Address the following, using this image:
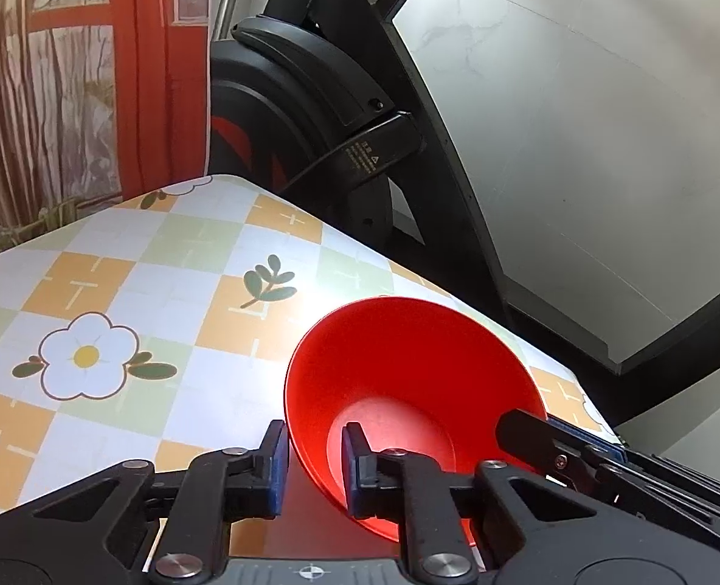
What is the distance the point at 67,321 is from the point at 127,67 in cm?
27.3

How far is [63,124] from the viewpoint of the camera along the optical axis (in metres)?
0.338

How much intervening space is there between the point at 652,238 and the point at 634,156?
136mm

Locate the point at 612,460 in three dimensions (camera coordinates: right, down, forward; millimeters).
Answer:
(96, 60, 143)

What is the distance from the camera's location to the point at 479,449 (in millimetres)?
203

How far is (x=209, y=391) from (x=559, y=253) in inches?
27.20

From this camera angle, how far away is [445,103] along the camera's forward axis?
2.376 ft

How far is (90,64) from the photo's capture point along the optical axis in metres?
0.321

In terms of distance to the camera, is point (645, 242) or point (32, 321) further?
point (645, 242)

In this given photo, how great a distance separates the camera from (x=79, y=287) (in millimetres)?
239

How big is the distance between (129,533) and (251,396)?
0.155 meters

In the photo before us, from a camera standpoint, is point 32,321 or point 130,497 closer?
point 130,497

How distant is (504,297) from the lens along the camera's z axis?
1.692ft

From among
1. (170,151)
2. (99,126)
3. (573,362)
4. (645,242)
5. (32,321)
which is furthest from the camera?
(645,242)

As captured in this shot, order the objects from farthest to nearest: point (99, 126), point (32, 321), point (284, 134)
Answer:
point (284, 134) > point (99, 126) > point (32, 321)

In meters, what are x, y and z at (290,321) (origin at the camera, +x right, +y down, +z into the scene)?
(-0.040, 0.017, 0.261)

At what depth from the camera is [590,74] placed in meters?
0.571

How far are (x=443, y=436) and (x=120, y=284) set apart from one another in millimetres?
205

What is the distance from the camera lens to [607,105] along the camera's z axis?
0.581m

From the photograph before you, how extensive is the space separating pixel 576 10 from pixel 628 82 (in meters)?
0.131

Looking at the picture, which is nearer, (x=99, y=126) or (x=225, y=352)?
(x=225, y=352)

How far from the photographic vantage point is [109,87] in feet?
1.154

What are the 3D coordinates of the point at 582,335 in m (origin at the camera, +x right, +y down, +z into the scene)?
(0.279, 0.049, 0.517)
